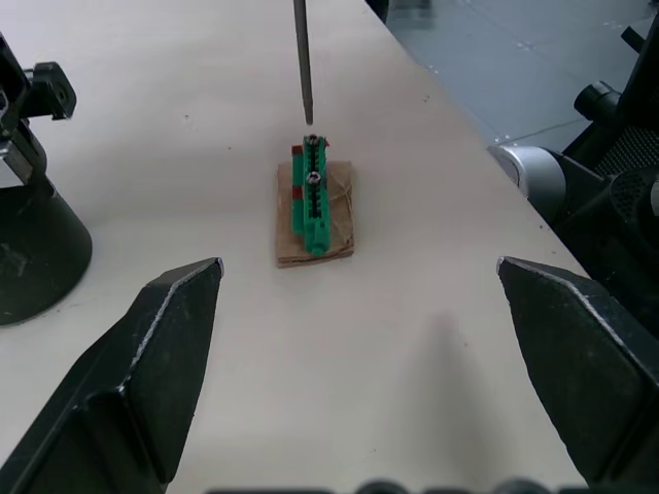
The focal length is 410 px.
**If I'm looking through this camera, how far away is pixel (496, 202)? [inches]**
Somewhere near 6 in.

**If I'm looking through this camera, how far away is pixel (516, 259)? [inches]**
Somewhere near 4 in.

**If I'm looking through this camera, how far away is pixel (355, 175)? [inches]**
Somewhere near 6 in.

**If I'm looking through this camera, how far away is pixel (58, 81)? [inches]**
Somewhere near 4 in.

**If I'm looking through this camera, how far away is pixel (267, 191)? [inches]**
Somewhere near 6 in.

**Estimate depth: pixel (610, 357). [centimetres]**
Approximately 6 cm.

